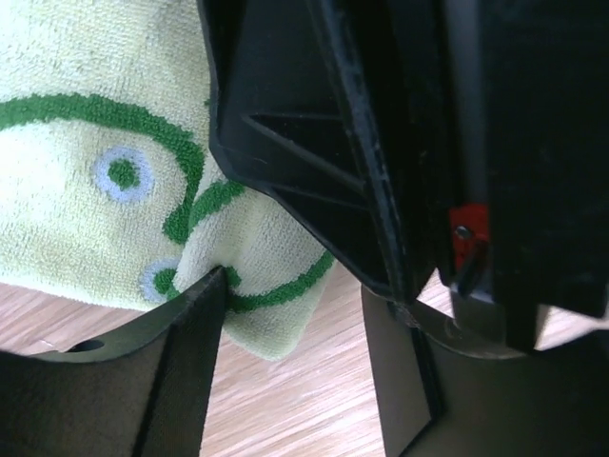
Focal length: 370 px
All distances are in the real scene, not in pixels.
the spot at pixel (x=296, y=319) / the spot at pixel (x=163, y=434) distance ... 7.6 centimetres.
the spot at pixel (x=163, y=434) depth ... 7.7 centimetres.
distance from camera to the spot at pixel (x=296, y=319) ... 14.8 centimetres.
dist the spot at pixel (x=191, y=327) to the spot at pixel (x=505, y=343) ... 7.6 centimetres.
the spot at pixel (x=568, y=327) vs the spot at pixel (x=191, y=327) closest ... The spot at pixel (x=191, y=327).
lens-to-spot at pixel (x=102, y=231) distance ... 13.5 centimetres.
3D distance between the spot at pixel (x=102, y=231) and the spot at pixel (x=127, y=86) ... 5.3 centimetres.
